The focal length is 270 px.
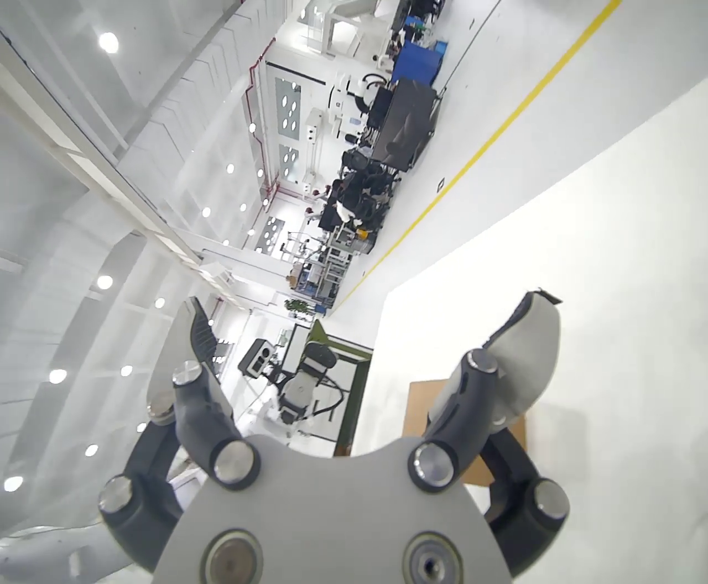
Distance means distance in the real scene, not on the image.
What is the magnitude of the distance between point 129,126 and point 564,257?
4898 millimetres

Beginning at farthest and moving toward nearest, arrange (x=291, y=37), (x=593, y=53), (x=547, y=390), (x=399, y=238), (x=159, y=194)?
1. (x=291, y=37)
2. (x=159, y=194)
3. (x=399, y=238)
4. (x=593, y=53)
5. (x=547, y=390)

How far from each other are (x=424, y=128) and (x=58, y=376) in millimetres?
5497

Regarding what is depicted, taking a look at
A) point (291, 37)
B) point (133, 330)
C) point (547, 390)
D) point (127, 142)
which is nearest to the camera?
point (547, 390)

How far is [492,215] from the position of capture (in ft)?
4.670

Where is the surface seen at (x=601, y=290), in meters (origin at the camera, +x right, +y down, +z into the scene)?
(0.215, 0.005, 0.202)

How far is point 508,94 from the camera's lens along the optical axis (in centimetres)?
165.4

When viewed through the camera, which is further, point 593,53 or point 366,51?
point 366,51

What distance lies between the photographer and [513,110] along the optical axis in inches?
61.07

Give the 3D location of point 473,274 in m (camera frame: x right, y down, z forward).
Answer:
(0.201, -0.014, 0.397)

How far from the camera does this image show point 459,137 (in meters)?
2.214

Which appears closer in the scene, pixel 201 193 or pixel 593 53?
pixel 593 53

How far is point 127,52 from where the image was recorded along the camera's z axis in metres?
3.019

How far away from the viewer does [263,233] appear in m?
6.099

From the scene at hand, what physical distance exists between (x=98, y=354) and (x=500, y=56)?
5.984 metres

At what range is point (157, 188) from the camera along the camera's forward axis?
3.777 meters

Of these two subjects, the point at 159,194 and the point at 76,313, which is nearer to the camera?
the point at 76,313

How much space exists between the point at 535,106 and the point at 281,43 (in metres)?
5.456

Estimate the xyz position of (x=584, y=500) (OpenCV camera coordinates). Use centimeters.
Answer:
(17.3, 15.3, 16.4)

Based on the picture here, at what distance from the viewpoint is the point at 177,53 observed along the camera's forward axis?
11.833 feet

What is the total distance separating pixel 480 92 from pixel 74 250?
472.5 cm

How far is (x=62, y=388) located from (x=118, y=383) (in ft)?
3.217

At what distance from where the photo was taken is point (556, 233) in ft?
0.868
